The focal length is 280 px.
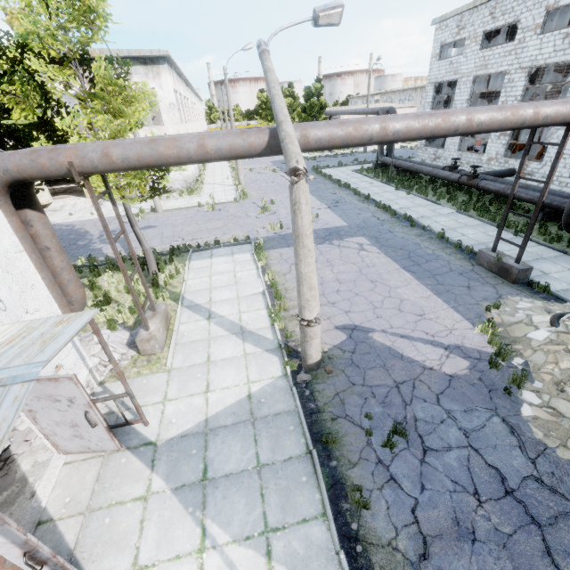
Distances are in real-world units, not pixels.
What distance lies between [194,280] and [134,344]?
3.84m

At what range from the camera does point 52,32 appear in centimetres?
741

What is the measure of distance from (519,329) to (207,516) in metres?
8.62

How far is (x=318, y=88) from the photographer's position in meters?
38.7

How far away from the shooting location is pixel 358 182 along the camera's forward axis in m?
24.8

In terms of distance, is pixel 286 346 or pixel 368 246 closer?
pixel 286 346

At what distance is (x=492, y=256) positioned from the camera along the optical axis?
10461 millimetres

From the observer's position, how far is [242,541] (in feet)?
14.5

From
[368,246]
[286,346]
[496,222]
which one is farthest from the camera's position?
[496,222]

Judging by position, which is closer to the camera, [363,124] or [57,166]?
[57,166]

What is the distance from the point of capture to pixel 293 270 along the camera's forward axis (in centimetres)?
1189

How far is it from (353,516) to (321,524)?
536 millimetres

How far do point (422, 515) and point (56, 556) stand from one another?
5234 mm

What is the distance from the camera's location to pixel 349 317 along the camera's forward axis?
8961 millimetres

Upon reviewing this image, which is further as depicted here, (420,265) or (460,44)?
(460,44)

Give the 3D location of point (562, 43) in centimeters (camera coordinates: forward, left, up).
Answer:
(1570, -1528, 1332)

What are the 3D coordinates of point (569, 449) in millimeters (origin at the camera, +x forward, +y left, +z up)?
(5168, -5160, -2980)

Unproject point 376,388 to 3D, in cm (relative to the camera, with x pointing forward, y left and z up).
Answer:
(665, -213, -242)

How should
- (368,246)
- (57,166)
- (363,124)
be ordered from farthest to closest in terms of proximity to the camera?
1. (368,246)
2. (363,124)
3. (57,166)

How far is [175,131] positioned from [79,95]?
17.2m

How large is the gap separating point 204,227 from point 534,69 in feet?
76.0

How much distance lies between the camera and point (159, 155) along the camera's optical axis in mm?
5852

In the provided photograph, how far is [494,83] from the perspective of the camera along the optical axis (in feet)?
88.4
